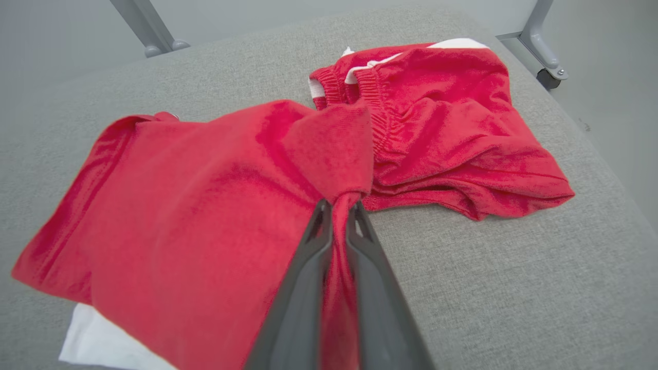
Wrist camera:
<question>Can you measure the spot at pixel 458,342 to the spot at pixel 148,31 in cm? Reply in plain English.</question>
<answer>The estimated distance from the spot at pixel 148,31 to the spot at pixel 458,342 is 75.6 centimetres.</answer>
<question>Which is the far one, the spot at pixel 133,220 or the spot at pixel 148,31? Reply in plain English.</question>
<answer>Of the spot at pixel 133,220 and the spot at pixel 148,31, the more distant from the viewpoint is the spot at pixel 148,31.</answer>
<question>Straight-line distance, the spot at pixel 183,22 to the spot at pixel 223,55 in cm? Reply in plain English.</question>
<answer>In the real scene, the spot at pixel 183,22 and the spot at pixel 223,55 are separated by 35.9 centimetres, point to point.</answer>
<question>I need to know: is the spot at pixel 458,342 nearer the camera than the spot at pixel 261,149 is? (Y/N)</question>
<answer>N.</answer>
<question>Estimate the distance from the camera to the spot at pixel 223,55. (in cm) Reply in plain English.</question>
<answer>Seen from the camera, the spot at pixel 223,55 lies at a depth of 30.5 centimetres.</answer>
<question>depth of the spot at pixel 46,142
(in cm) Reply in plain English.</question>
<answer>The distance between the camera and the spot at pixel 46,142 comes out to 25.1 centimetres.</answer>
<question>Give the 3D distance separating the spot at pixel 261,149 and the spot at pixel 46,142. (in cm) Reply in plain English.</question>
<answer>Going straight from the spot at pixel 261,149 to the spot at pixel 46,142 covers 29.8 centimetres.</answer>
